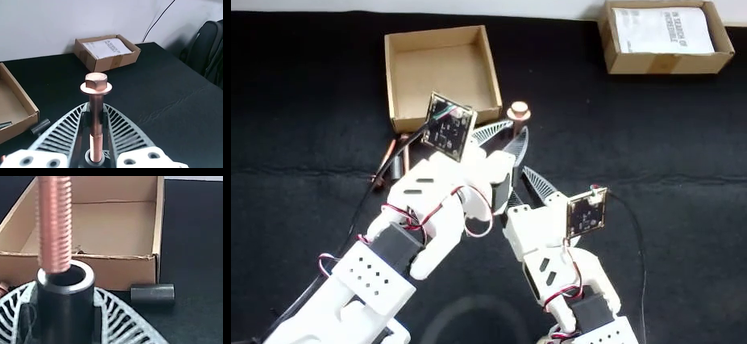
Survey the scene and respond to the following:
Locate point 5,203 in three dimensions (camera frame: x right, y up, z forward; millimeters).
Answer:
(-143, 76, 463)

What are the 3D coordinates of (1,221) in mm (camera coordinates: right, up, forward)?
(-137, 48, 427)

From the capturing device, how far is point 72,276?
12.5 centimetres

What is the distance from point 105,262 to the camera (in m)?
0.290

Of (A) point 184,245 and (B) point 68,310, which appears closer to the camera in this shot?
(B) point 68,310

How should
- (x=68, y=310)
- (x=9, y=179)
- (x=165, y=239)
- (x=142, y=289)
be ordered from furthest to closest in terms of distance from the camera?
(x=9, y=179), (x=165, y=239), (x=142, y=289), (x=68, y=310)

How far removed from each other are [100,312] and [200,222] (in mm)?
282

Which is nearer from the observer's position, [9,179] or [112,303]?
[112,303]

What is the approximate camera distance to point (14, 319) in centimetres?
11.0

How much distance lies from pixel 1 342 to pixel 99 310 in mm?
36

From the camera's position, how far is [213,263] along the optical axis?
1.069 feet

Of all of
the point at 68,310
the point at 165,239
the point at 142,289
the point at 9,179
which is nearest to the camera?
the point at 68,310

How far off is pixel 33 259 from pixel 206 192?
23.7 centimetres

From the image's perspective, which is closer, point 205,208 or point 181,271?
point 181,271

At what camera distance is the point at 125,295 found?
302 millimetres

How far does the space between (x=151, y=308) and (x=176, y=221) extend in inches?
5.13

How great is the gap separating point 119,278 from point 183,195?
0.591 ft

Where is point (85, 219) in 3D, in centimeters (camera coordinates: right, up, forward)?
(-3.0, 4.7, 40.7)

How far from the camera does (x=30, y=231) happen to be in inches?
15.68

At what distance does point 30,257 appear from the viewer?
295 mm

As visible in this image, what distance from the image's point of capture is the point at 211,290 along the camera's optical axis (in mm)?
301

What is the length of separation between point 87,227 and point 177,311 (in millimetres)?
154

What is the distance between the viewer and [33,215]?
0.408 m
